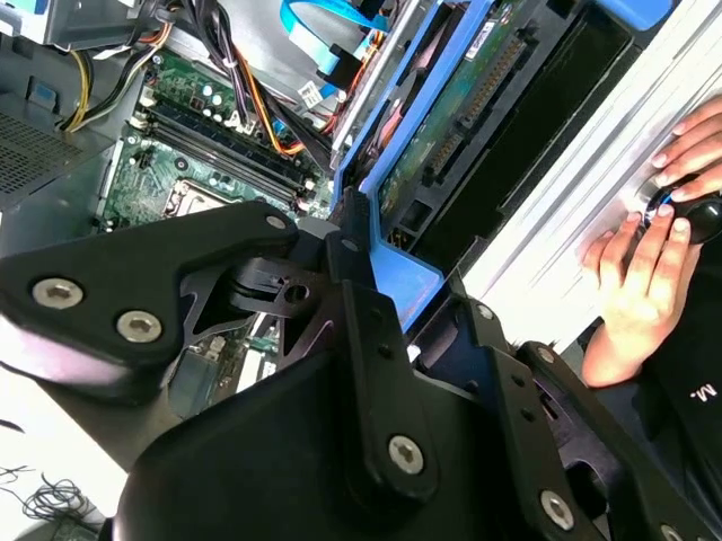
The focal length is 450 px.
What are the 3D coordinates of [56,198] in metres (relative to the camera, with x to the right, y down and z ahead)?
(-0.223, -0.051, 0.326)

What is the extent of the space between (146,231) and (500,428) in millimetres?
75

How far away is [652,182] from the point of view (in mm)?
424

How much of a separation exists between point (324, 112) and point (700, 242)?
35.8 cm

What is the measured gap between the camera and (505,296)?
1.621 ft

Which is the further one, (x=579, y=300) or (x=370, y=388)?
(x=579, y=300)

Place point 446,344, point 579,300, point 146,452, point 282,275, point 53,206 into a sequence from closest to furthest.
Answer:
point 146,452
point 282,275
point 446,344
point 53,206
point 579,300

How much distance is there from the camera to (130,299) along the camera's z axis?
0.070m

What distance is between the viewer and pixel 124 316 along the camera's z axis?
6.7 centimetres

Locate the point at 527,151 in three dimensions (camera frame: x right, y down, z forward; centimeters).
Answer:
(4.7, -3.3, 12.5)

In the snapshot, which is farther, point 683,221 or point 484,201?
point 683,221

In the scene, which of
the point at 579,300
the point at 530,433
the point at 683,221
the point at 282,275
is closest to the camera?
the point at 530,433

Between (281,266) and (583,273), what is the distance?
1.447ft

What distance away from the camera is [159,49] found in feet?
1.139

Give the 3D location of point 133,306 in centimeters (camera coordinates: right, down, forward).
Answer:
(-3.5, 0.6, 6.9)

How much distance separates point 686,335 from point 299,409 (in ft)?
2.083

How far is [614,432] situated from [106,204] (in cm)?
43.5

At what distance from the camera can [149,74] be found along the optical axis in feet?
1.144

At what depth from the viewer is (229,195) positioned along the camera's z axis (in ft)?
1.330

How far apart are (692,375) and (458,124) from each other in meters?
0.588

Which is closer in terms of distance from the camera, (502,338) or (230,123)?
(502,338)

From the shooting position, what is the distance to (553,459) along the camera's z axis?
78 mm

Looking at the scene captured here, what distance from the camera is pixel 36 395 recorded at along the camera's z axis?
6.2 cm
